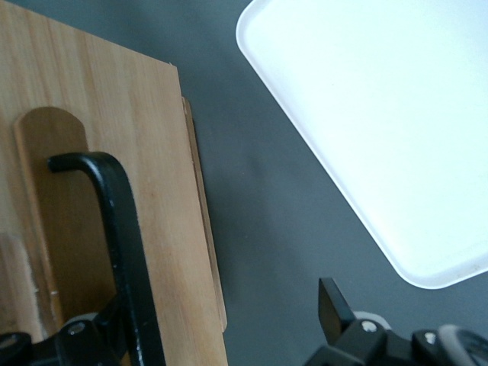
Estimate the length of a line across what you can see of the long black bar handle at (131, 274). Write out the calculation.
Physical size ≈ 8.7 cm
Endpoints: (80, 153), (162, 347)
Size in pixels = sqrt((162 - 80)^2 + (347 - 153)^2) = 211 px
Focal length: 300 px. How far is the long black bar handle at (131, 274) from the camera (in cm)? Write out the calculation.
Distance = focal length * physical size / size in pixels = 300 * 8.7 / 211 = 12.4 cm
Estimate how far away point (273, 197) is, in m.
0.384
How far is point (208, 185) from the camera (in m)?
0.422
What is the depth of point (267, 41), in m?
0.353
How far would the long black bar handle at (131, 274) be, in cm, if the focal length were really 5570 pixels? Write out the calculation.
Distance = focal length * physical size / size in pixels = 5570 * 8.7 / 211 = 229.7 cm
